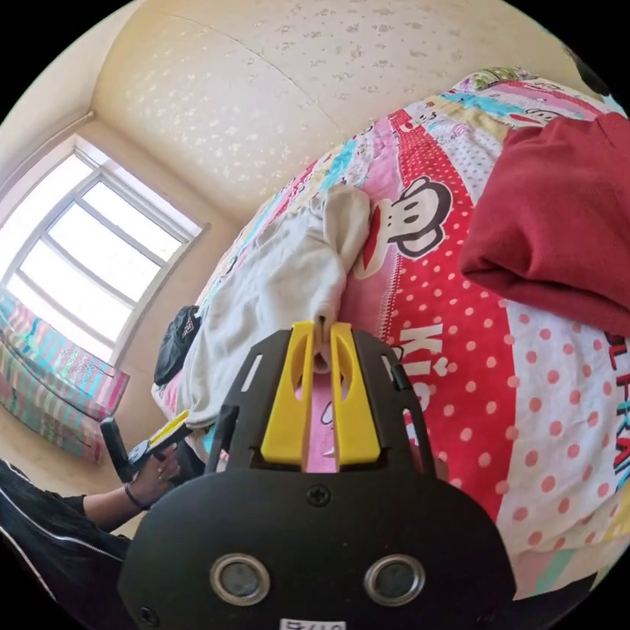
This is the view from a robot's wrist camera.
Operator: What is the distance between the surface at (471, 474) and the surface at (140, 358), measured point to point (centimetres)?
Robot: About 183.9 cm, straight-line.
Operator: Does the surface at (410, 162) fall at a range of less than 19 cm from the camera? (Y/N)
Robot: N.
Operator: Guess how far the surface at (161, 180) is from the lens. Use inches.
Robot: Maybe 61.1 in.
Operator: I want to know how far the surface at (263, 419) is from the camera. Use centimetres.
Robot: Depth: 6.6 cm.
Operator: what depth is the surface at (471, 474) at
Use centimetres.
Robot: The depth is 8.2 cm.
